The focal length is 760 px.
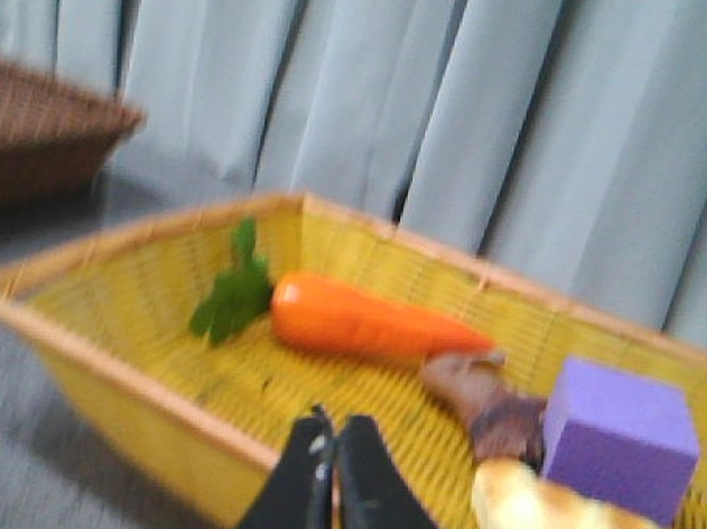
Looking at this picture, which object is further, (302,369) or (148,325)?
(302,369)

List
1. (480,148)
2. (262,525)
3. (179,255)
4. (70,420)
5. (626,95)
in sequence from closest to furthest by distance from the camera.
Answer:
(262,525)
(70,420)
(179,255)
(626,95)
(480,148)

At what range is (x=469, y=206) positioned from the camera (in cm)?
66.3

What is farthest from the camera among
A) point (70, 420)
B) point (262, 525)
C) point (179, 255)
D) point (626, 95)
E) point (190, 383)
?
point (626, 95)

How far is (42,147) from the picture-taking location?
1.668 ft

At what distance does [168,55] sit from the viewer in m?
0.757

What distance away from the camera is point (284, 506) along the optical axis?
0.278 feet

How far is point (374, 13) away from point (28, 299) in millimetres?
415

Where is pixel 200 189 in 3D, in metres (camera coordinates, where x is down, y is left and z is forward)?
(-0.070, 0.143, 0.707)

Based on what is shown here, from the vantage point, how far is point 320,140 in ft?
2.279

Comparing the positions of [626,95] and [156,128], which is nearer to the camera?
[626,95]

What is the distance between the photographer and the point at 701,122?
0.581 m

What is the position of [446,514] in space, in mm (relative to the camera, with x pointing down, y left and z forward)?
(114, -42, 352)

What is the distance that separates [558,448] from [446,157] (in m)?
0.350

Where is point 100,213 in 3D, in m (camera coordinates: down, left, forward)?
(-0.039, 0.196, 0.587)

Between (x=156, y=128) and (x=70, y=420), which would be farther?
(x=156, y=128)

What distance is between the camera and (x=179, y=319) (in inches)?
16.34

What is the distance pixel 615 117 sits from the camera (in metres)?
0.604

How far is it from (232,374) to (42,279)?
0.382 ft

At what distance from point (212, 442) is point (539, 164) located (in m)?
0.476

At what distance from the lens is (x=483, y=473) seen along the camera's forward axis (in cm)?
35.1

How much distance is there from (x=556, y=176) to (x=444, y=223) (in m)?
0.102

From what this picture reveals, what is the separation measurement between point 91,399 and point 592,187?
0.451 meters
